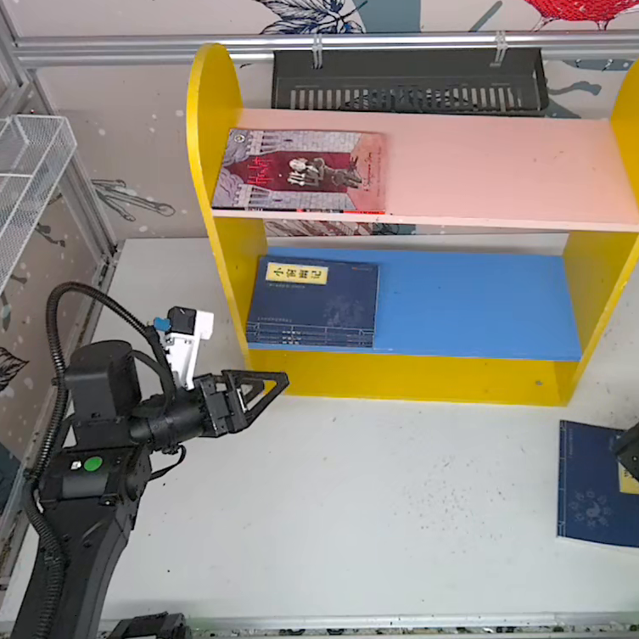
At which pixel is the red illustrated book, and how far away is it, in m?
(263, 169), 0.733 m
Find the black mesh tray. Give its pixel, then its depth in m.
(349, 81), 0.974 m
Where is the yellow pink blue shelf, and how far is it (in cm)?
(501, 242), 121.4 cm
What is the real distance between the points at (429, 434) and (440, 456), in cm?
3.7
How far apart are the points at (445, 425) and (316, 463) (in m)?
0.21
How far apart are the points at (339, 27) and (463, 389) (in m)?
0.60
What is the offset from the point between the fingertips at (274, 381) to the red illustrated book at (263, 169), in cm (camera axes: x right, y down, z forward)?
-1.3, -25.2, -0.2
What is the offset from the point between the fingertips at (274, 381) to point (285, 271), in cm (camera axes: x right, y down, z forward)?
-1.4, -13.8, 20.4
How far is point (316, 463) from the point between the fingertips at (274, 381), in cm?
24.9
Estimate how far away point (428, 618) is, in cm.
80.8
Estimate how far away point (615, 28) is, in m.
0.95
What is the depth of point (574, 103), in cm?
103.8
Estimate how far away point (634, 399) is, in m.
1.00
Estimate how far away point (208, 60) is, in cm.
66.1
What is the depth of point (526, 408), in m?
1.01
